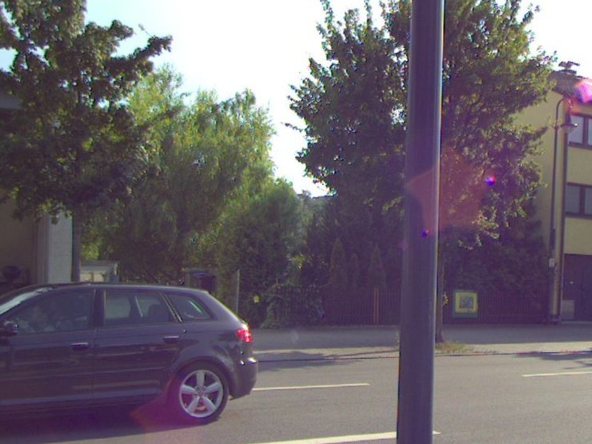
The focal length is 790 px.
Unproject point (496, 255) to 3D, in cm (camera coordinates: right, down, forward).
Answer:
(633, 101, 2455)

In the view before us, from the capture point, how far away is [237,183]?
1112 inches

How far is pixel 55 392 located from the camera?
7.53m

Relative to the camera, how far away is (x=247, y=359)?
842 centimetres

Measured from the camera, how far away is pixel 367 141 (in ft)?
55.2

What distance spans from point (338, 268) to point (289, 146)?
9.01m

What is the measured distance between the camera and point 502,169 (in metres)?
19.2

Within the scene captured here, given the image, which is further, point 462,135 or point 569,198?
point 569,198

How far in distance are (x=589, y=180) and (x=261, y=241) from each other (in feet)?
36.4

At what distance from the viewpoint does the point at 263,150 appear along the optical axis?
1199 inches

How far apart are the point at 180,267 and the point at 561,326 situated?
39.7 feet

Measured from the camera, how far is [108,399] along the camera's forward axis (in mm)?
7744

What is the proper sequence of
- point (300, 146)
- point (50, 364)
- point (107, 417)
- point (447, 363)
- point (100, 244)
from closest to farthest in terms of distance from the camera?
point (50, 364)
point (107, 417)
point (447, 363)
point (300, 146)
point (100, 244)

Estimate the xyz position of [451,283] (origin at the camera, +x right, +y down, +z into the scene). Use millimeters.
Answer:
(4665, 1774, 23312)

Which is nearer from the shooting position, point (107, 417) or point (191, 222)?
point (107, 417)

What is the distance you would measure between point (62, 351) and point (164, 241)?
72.6ft

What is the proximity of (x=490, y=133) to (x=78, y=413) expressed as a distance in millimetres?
12555

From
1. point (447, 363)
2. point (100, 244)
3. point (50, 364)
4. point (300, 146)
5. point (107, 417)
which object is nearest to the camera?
point (50, 364)

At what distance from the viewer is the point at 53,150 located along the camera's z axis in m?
14.6

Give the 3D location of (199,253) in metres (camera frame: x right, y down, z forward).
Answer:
(-3.48, 1.14, 29.29)

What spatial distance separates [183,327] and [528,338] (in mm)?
12962

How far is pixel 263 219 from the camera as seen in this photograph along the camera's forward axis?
24.7 meters
